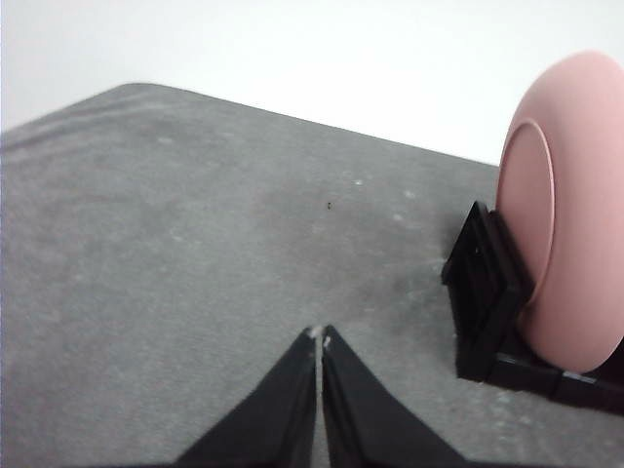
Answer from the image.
Judging by depth only, is point [196, 372] nearer to the viewer than point [43, 28]? Answer: yes
So how far is point [43, 28] from point [289, 423]? Answer: 83.7 cm
what depth is point [423, 194] at Answer: 55.8 cm
If you measured from the camera, would point [382, 53] or point [327, 397] be closer? Answer: point [327, 397]
Which of the two, point [355, 170] or point [289, 423], is further from the camera? Answer: point [355, 170]
How far is point [196, 372] from point [423, 194]? Answer: 38.5 cm
what is distance between point [355, 170] and point [382, 53] Answer: 20.9 cm
